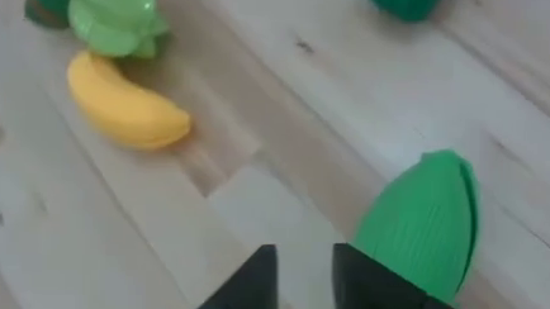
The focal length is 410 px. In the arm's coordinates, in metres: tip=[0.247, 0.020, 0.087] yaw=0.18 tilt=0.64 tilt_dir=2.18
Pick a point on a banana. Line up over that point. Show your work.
Banana: at (140, 118)
Going straight down, the gripper lands at: (350, 268)
Offset right in the picture ≈ -0.110 m
Offset up in the picture ≈ 0.082 m
Picture right, in the arm's axes = (cos(yaw), sin(yaw)) = (cos(0.18), sin(0.18)) = (0.984, 0.179)
Picture up, in the arm's axes = (-sin(yaw), cos(yaw)) = (-0.179, 0.984)
Move = offset right × picture right + offset up × picture up = -0.110 × (0.984, 0.179) + 0.082 × (-0.179, 0.984) = (-0.123, 0.061) m
Target = tip + move = (0.247, 0.020) + (-0.123, 0.061) = (0.124, 0.081) m
Distance to move = √((-0.123)² + 0.061²) = 0.137 m
Lined up to begin with (within 0.02 m)? 0.137 ≥ 0.02, so no
